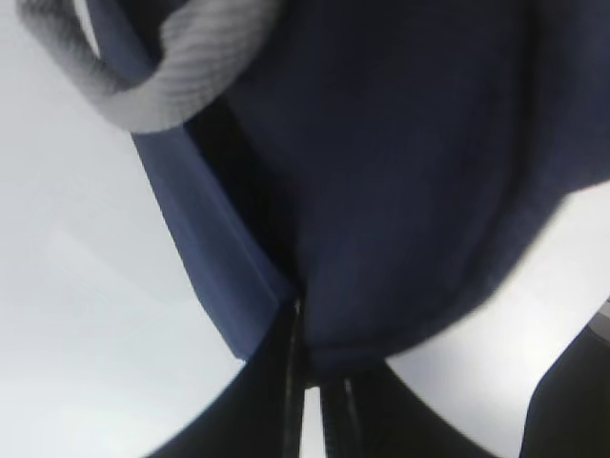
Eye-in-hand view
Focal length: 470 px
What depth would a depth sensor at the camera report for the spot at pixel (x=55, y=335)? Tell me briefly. Maybe 26 centimeters.
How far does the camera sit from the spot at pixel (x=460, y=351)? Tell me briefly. Its depth is about 28 centimeters.
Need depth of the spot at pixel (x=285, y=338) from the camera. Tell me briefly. Its depth is about 10 centimeters.
